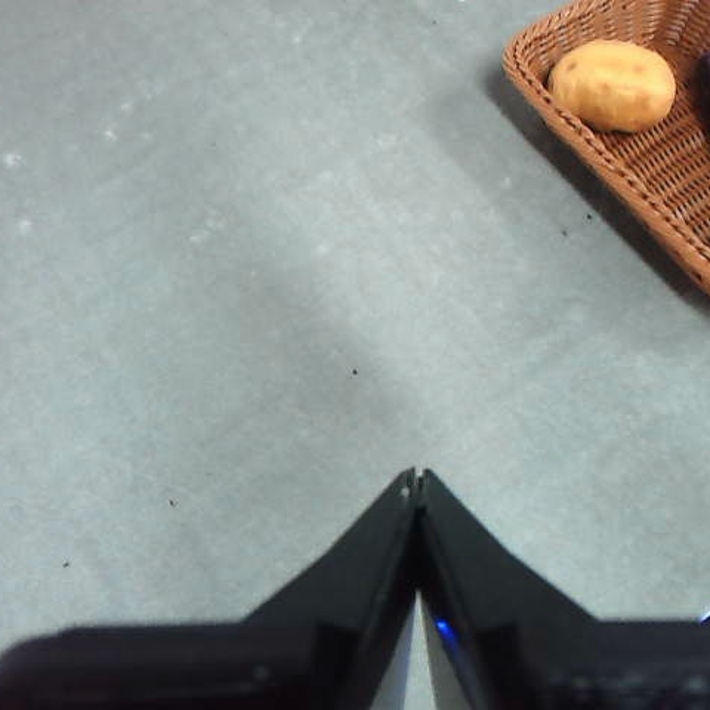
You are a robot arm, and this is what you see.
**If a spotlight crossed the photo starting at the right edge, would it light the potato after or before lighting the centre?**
before

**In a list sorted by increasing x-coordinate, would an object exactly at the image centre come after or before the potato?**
before

